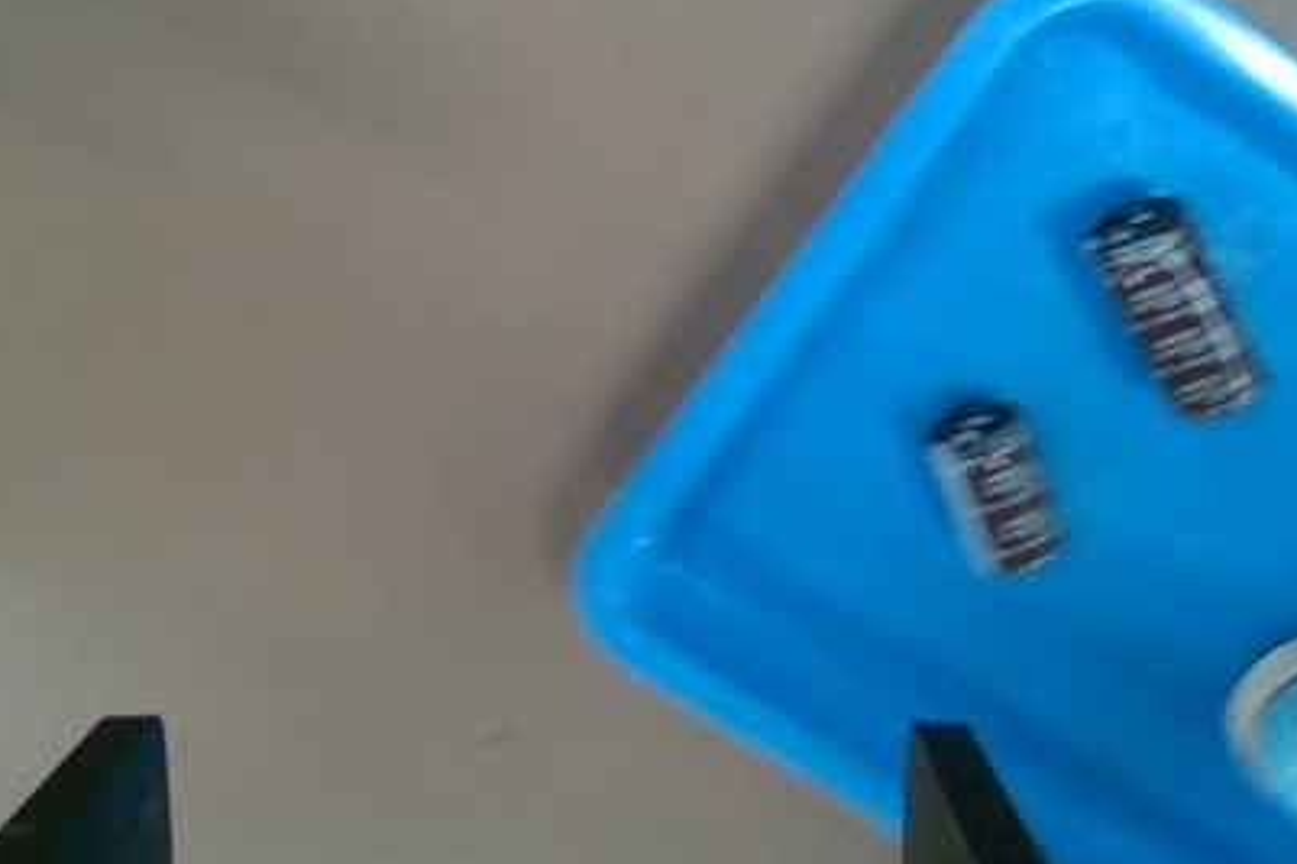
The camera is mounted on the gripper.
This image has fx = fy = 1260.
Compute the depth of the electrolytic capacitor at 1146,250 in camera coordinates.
About 34.4 cm from the camera.
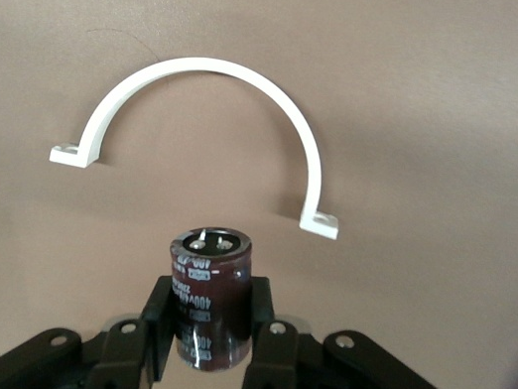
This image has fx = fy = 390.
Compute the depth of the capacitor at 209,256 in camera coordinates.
About 13.2 cm from the camera.
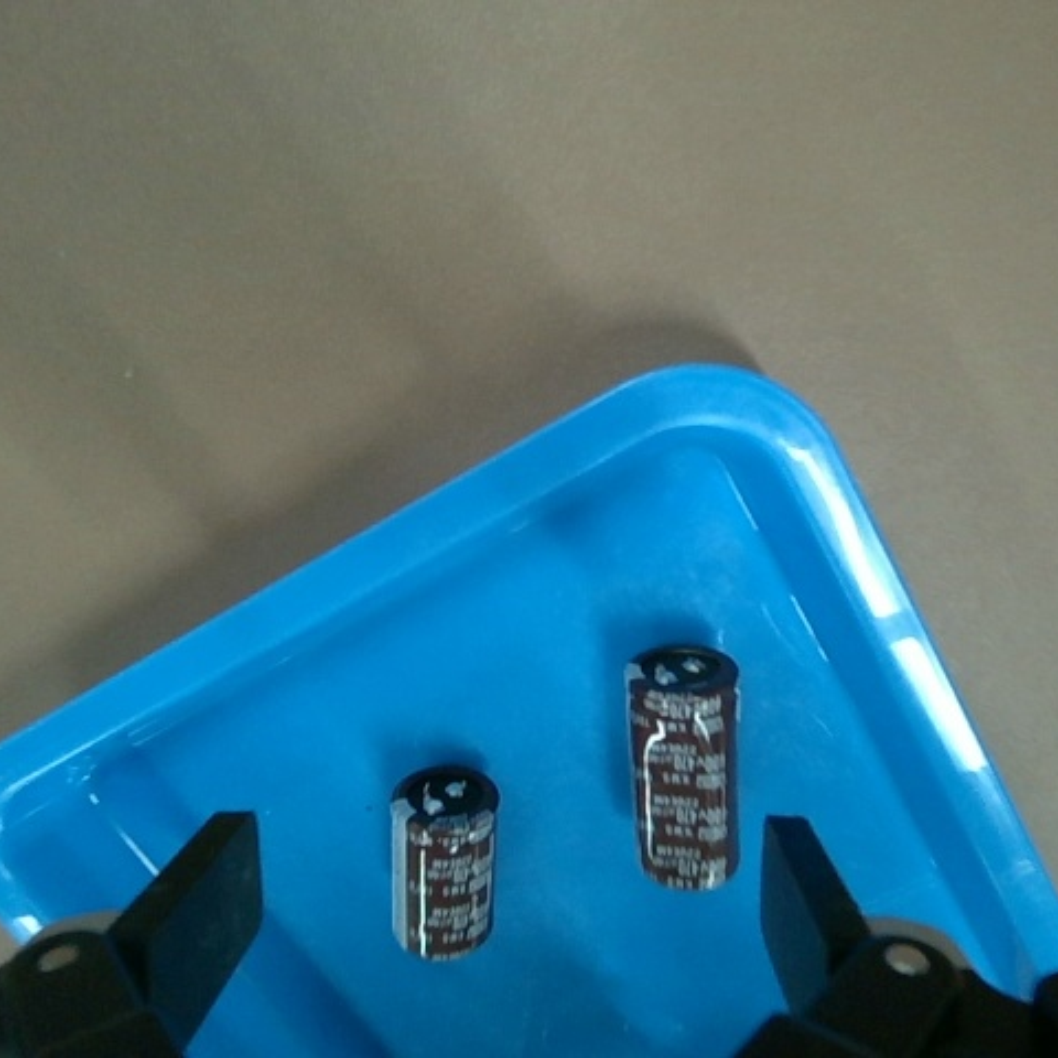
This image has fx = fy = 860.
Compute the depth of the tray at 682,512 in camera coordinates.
About 22.8 cm from the camera.
